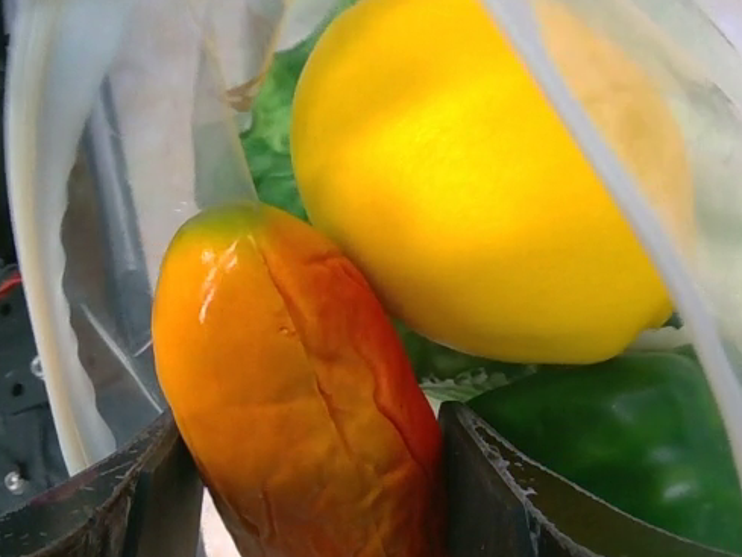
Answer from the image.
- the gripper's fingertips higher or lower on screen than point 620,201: lower
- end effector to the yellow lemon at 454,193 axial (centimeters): 1.2
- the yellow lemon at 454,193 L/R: right
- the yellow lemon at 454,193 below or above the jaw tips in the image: above
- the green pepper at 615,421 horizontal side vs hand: right
